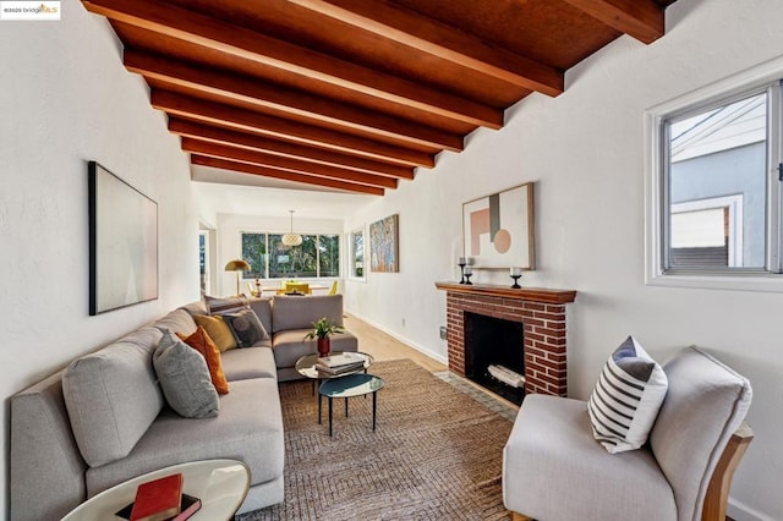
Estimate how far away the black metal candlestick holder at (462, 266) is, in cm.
349.8
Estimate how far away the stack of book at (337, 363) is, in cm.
269.7
